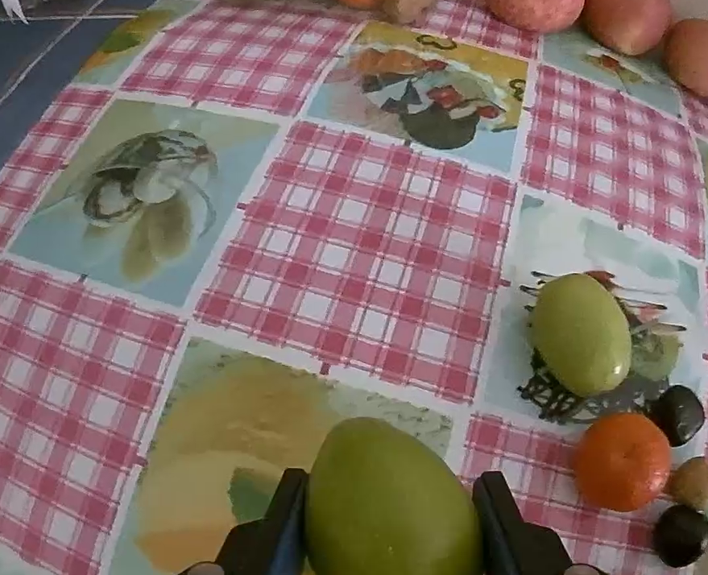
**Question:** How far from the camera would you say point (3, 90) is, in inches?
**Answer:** 10.8 in

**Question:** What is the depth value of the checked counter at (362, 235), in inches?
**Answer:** 8.8 in

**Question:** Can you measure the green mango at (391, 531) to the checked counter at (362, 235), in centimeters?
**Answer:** 15.6 cm

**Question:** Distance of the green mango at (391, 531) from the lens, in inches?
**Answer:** 3.3 in

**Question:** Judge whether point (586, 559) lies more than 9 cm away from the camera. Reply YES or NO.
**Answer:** YES

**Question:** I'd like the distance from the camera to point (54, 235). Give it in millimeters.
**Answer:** 217 mm

